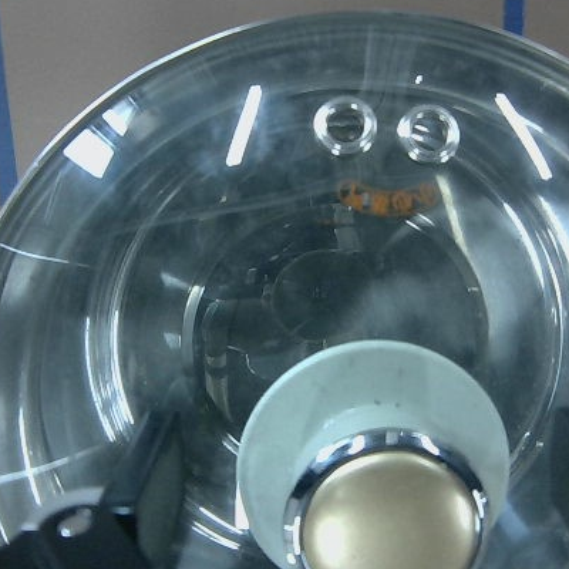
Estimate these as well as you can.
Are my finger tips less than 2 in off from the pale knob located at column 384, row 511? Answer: Yes
